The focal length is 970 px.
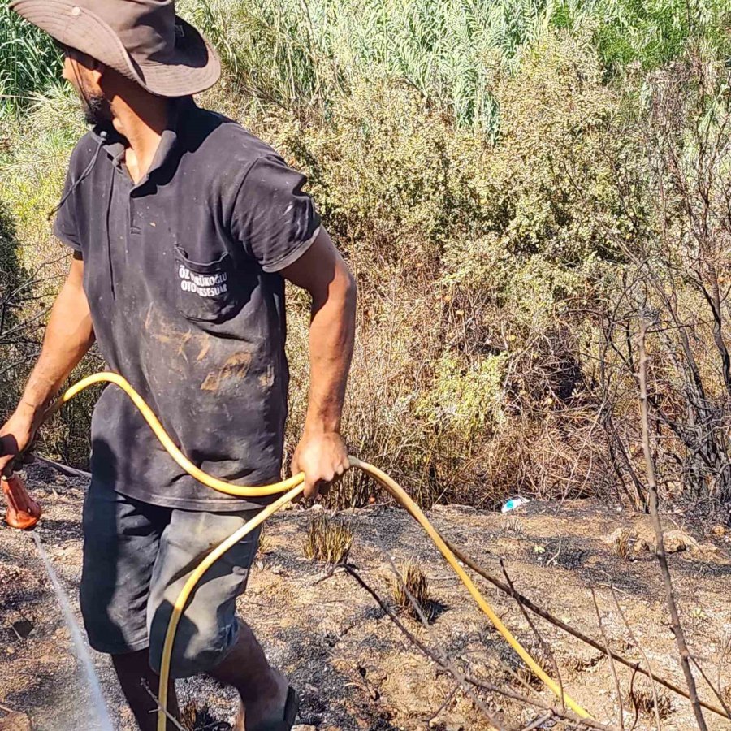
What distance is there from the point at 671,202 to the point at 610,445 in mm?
1811

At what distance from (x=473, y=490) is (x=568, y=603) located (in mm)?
1863

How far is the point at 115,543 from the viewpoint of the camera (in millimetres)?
2668

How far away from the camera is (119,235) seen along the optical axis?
8.05ft

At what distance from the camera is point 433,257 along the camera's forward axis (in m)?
7.60

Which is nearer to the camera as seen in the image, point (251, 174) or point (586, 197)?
point (251, 174)

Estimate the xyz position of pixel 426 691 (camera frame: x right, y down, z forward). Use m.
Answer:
(0.23, 1.20, 3.58)

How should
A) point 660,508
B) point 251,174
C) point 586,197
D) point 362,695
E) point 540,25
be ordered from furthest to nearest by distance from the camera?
point 540,25, point 586,197, point 660,508, point 362,695, point 251,174

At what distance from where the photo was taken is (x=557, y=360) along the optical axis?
21.0ft

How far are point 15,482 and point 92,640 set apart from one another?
0.50 meters

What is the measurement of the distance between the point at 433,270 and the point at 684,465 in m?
2.80

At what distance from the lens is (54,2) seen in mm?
2326

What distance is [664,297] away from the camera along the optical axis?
5.02 meters

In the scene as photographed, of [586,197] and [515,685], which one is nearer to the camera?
[515,685]

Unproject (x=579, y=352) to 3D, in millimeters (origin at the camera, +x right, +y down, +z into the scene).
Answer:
(1253, -74, 5703)

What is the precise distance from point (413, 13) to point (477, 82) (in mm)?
1949

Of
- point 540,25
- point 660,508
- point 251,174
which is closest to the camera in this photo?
point 251,174

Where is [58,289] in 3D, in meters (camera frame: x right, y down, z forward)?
(-2.24, -0.55, 7.10)

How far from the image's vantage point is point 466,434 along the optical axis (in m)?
6.08

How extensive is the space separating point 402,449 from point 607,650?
3.86m

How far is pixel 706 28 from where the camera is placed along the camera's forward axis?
8820mm

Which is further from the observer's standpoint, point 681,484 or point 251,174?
point 681,484

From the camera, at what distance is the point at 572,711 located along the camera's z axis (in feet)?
9.57
